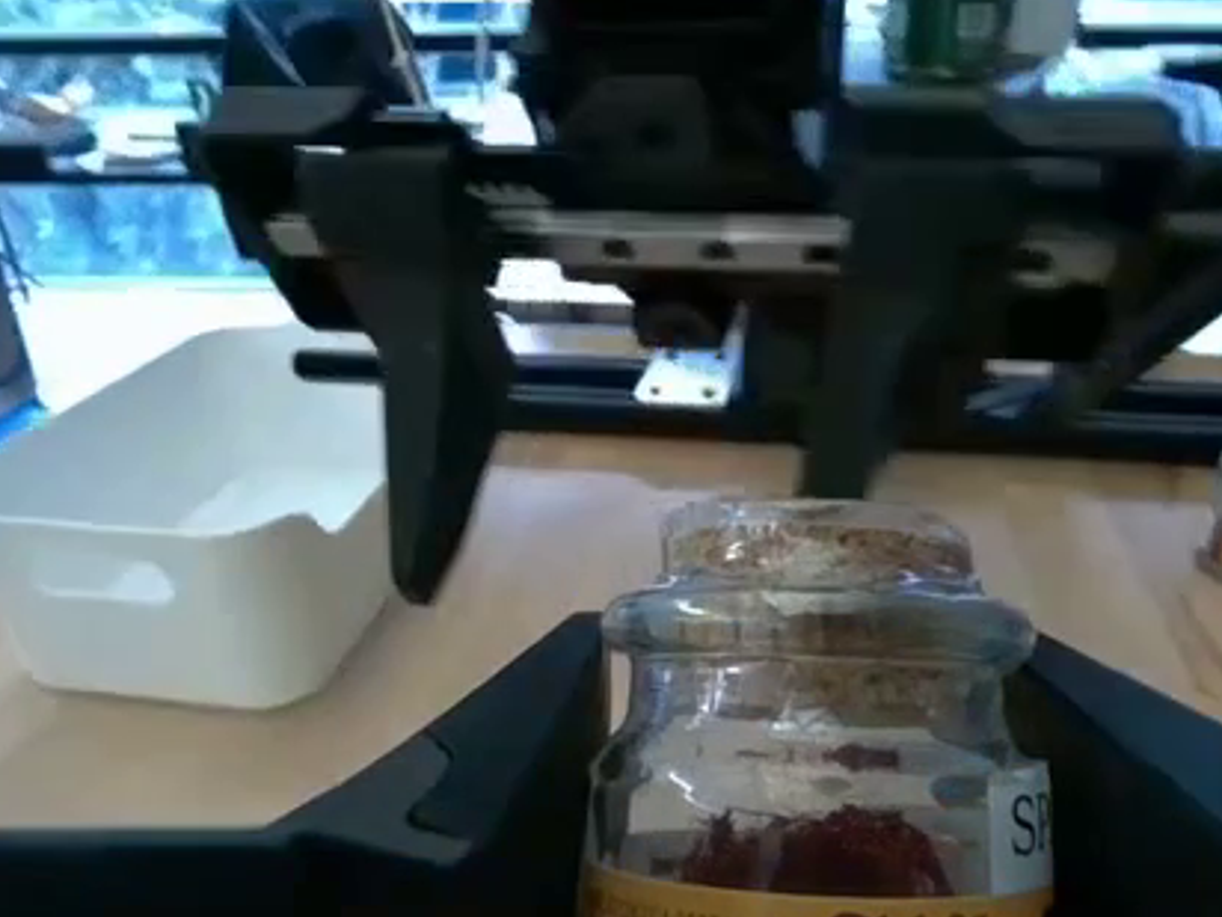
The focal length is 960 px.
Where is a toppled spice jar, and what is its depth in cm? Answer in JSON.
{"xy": [814, 879], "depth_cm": 6.8}
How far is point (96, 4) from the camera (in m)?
2.792
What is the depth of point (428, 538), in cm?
15.6
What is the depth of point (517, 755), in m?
0.071
